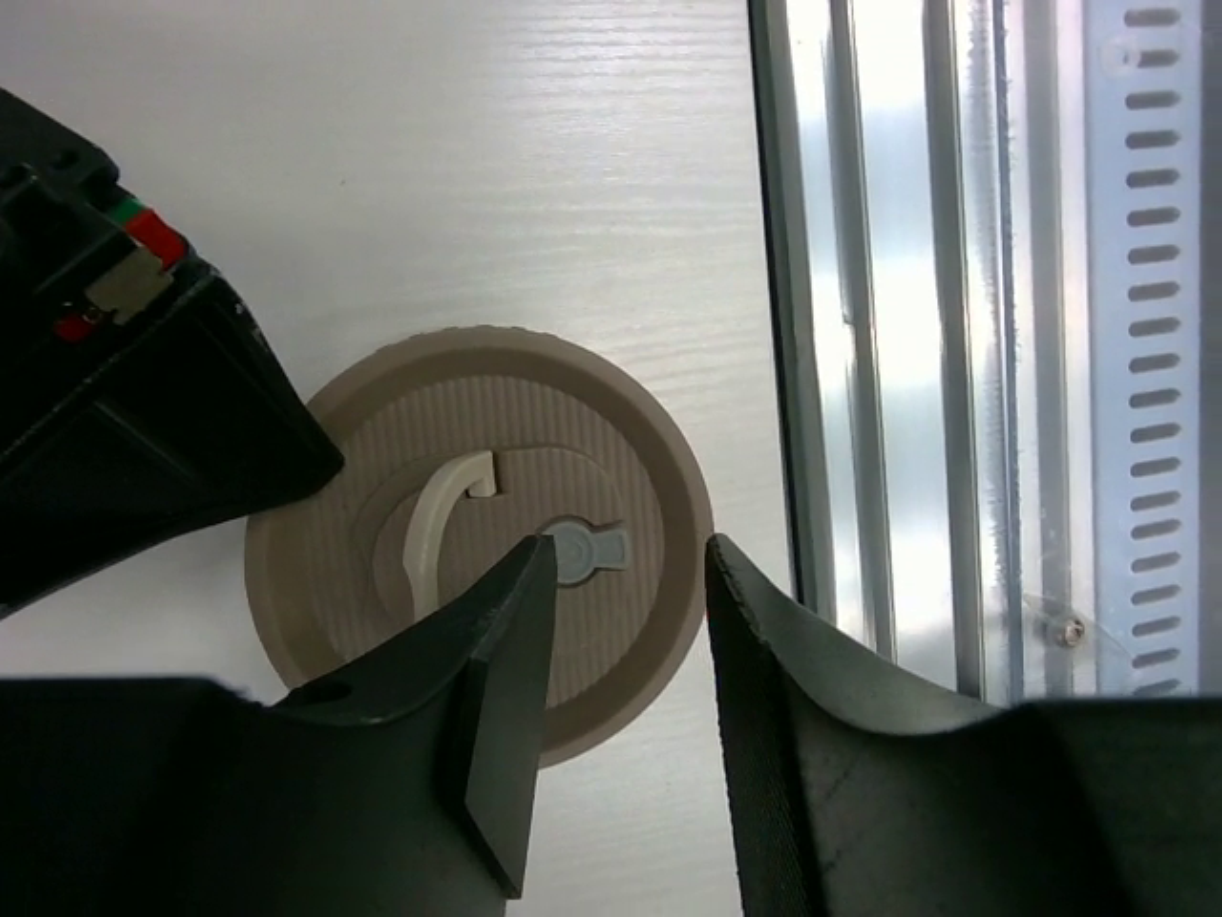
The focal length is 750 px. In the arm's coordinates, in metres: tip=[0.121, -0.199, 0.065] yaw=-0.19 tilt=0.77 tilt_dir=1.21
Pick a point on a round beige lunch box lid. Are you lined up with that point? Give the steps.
Round beige lunch box lid: pixel (587, 453)
Spot straight below the gripper: (602, 518)
Error right in the image: about -0.004 m
Error up in the image: about 0.017 m
Image right, in the arm's axes = (cos(yaw), sin(yaw)) = (cos(-0.19), sin(-0.19)) = (0.982, -0.189)
Image up, in the arm's axes = (-sin(yaw), cos(yaw)) = (0.189, 0.982)
Move = error right * image right + error up * image up = -0.004 * (0.982, -0.189) + 0.017 * (0.189, 0.982) = (-0.001, 0.017) m
Target = tip + move = (0.121, -0.199) + (-0.001, 0.017) = (0.120, -0.182) m
Length of the move = sqrt((-0.001)^2 + 0.017^2) = 0.017 m
Lined up (within 0.02 m)? 0.017 < 0.02, so yes
